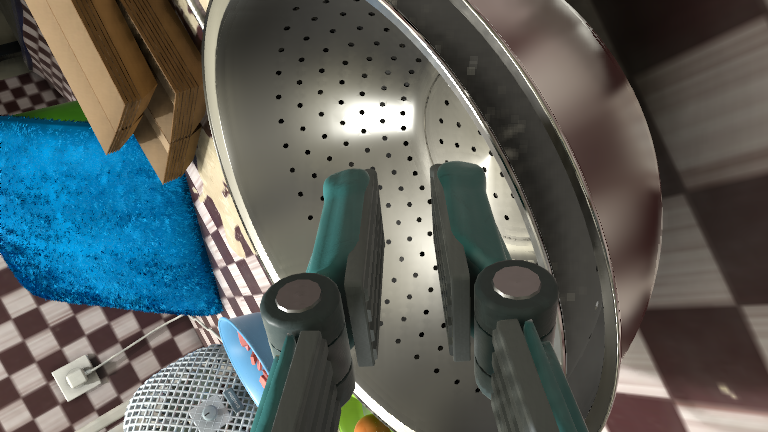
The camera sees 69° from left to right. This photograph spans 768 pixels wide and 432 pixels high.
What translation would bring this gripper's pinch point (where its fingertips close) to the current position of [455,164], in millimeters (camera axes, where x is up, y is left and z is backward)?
(18, -12, -1)

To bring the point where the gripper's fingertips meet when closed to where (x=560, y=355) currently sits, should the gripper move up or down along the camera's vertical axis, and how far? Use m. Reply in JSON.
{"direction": "down", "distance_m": 0.037}

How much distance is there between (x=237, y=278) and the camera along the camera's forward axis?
0.967 metres

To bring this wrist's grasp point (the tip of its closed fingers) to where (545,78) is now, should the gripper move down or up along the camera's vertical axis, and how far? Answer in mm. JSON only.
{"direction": "up", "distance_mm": 45}

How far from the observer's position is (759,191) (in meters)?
0.237

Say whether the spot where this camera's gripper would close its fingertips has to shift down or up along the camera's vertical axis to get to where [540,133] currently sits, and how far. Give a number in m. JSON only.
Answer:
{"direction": "up", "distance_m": 0.031}

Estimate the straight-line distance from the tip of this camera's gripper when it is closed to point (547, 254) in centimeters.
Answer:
4.4

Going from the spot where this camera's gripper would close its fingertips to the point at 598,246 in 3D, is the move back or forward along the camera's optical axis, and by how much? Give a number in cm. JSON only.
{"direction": "forward", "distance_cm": 2.0}

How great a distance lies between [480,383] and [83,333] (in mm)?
1565

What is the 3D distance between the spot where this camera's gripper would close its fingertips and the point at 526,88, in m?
0.054

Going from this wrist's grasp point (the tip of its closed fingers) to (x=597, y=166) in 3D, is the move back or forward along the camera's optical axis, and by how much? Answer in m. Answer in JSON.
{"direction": "forward", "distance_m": 0.029}

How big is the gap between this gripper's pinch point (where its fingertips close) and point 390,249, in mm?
230

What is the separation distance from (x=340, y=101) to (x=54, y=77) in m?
1.376

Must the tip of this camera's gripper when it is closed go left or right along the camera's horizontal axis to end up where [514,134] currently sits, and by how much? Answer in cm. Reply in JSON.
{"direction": "right", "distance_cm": 3.3}

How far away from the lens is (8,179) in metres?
0.931

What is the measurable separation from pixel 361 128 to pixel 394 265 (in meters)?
0.090

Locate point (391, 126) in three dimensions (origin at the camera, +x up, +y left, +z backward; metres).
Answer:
(0.055, -0.005, -0.347)

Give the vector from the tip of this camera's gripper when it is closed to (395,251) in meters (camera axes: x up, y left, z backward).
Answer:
(-0.018, -0.002, -0.229)

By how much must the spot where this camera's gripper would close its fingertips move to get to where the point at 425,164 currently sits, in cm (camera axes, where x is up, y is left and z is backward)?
(3.8, -2.1, -21.9)

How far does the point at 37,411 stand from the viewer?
53.64 inches
